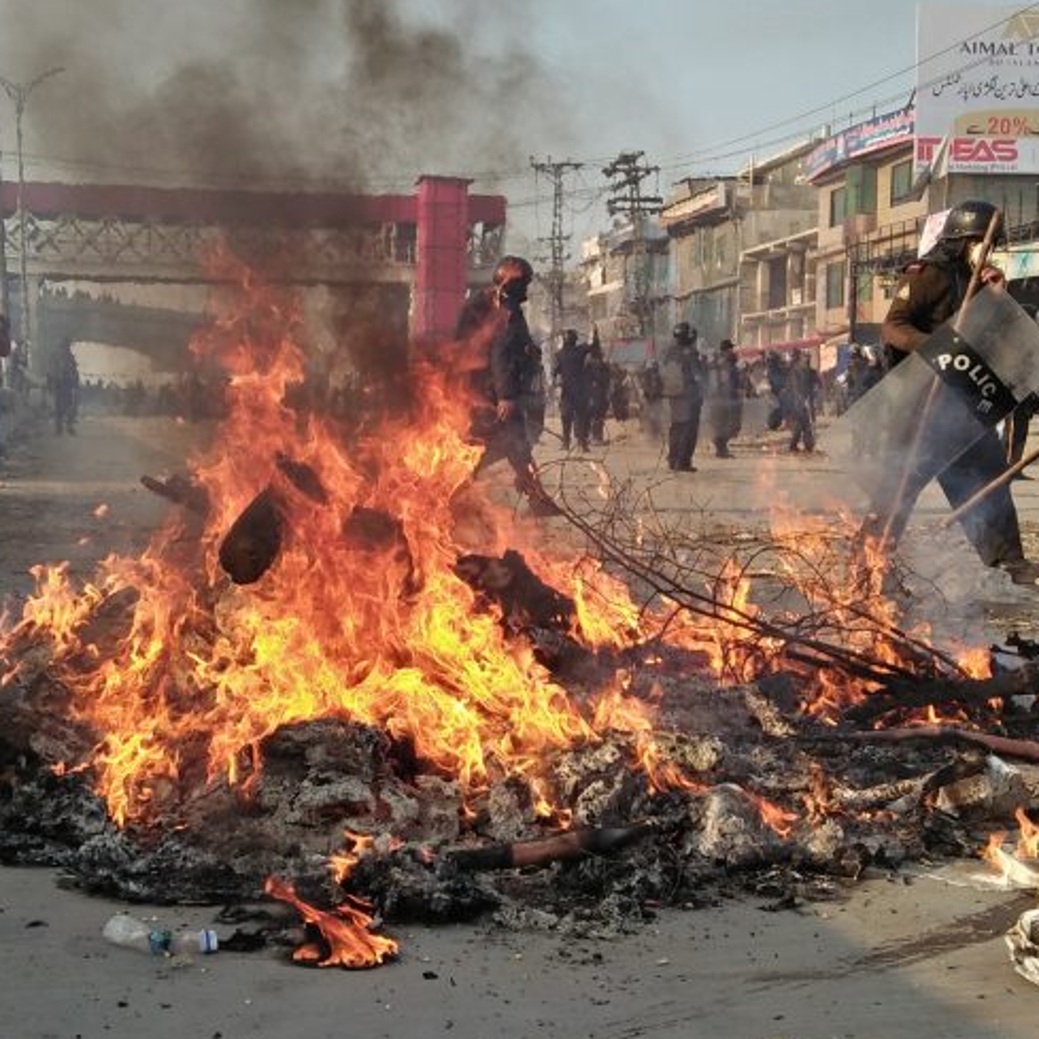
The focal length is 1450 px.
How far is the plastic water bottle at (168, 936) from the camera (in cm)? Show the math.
Edge pixels: (101, 928), (220, 946)
Actual span: about 28.6 cm
Apparent span = sqrt((220 - 101)^2 + (946 - 928)^2) = 120 px
Distance = focal length * actual span / apparent span = 1450 * 28.6 / 120 = 345.6 cm
